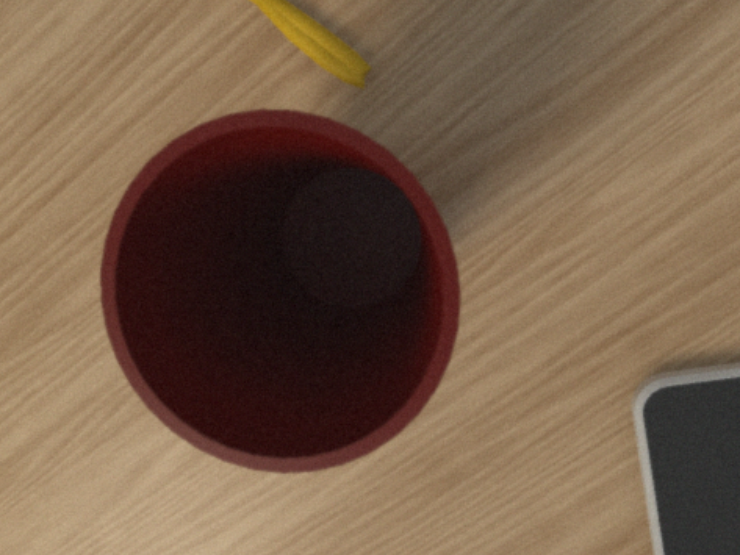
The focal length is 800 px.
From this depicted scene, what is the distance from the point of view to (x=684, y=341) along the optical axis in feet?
0.77

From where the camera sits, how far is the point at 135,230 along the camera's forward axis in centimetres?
15.1

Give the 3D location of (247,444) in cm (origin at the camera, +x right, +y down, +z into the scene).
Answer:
(-2.4, 3.3, 15.4)

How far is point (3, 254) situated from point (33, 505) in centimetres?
8.9

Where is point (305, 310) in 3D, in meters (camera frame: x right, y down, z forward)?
(-0.018, 0.009, 0.229)

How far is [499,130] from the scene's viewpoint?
231 millimetres

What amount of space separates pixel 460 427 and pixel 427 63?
0.11 meters

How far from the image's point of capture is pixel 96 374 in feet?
0.85

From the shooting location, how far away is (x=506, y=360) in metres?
0.24

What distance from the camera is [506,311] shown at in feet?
0.79

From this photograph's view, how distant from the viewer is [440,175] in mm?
235

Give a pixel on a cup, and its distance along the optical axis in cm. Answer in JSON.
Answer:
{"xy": [280, 291], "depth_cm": 22.7}

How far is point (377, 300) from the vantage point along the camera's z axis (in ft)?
0.79
